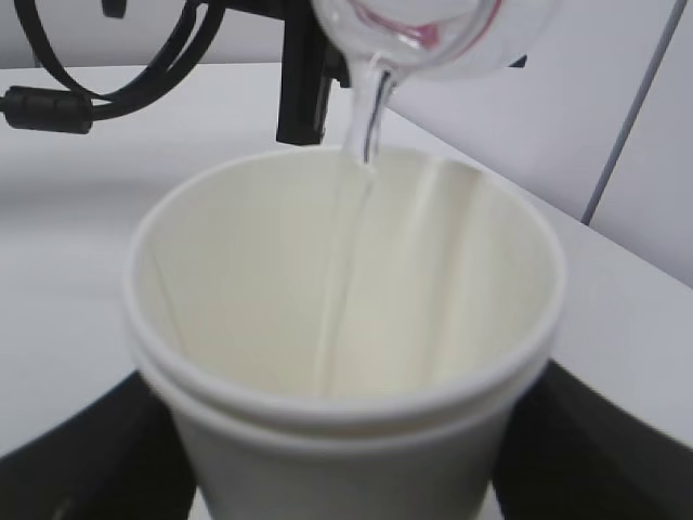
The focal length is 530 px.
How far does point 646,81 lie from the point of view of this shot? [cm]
Looks like 35 cm.
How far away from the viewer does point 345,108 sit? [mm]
Estimated at 562 mm.
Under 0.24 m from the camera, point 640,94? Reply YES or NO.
NO
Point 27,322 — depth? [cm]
Roughly 25 cm from the viewpoint.
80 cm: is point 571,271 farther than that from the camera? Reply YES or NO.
NO
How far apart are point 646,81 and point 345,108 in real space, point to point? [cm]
I get 29 cm.
